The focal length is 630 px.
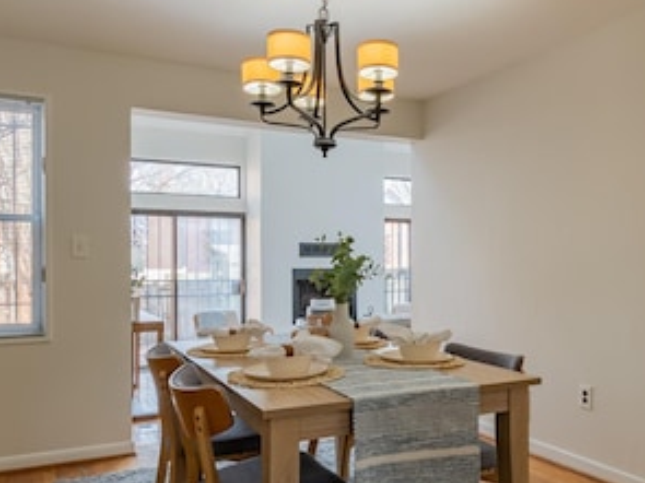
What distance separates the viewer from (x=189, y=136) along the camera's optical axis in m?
7.86

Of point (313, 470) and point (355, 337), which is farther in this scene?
point (355, 337)

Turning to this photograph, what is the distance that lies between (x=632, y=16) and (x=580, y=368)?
72.9 inches

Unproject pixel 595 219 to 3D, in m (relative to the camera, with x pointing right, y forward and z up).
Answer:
(1.47, 3.24, 0.12)

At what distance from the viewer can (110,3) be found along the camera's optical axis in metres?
3.16

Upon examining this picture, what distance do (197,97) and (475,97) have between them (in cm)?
181

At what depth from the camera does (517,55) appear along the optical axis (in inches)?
147

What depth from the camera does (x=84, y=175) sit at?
386 cm

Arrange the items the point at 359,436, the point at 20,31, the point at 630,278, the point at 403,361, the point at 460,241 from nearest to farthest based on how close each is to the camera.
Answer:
the point at 359,436 → the point at 403,361 → the point at 630,278 → the point at 20,31 → the point at 460,241

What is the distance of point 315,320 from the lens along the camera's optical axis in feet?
9.41

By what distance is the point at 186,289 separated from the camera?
7.98 m

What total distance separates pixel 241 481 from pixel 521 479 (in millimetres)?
887

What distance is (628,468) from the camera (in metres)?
3.00

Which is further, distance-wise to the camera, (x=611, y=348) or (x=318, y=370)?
(x=611, y=348)

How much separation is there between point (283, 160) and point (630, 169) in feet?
17.2

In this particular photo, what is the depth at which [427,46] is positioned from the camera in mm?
3605

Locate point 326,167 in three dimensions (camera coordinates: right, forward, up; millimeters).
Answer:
(99, 8098, 934)

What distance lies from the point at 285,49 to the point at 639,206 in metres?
1.89

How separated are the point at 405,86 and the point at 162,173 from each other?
4.14 metres

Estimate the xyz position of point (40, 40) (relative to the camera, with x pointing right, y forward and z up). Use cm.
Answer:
(-153, 375, 111)

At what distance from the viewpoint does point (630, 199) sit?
302cm

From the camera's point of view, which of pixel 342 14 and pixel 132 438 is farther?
pixel 132 438

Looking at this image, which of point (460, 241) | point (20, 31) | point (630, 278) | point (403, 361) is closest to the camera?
point (403, 361)
